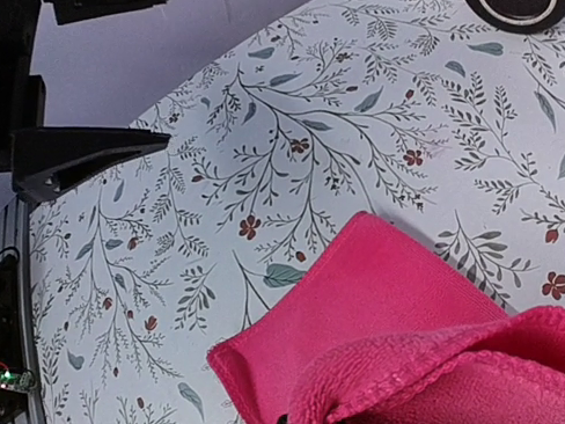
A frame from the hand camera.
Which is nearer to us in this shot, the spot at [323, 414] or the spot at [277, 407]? spot at [323, 414]
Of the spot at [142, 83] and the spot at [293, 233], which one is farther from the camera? spot at [142, 83]
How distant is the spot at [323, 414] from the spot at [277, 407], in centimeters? 14.3
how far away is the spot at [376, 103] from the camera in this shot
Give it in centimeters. 29.8
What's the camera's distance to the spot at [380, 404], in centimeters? 8.3
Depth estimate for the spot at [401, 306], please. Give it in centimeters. 20.6
